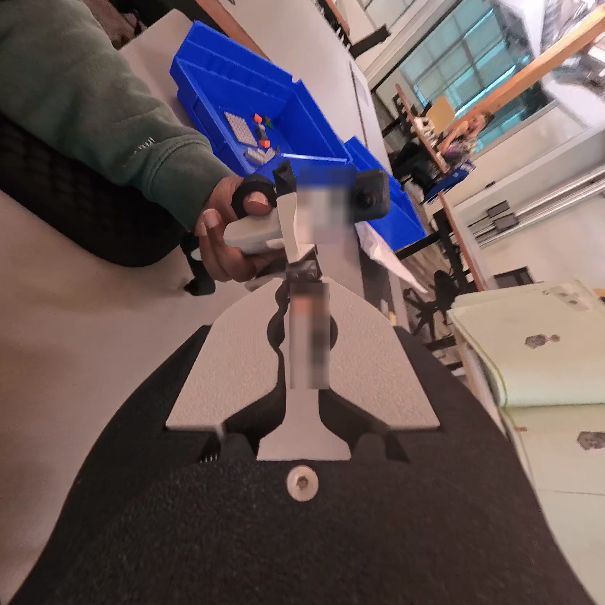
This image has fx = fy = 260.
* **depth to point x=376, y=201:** 24.3 cm
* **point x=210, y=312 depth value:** 31.5 cm
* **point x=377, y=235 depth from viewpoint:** 71.4 cm
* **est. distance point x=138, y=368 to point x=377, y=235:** 64.0 cm
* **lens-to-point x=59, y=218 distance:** 23.3 cm
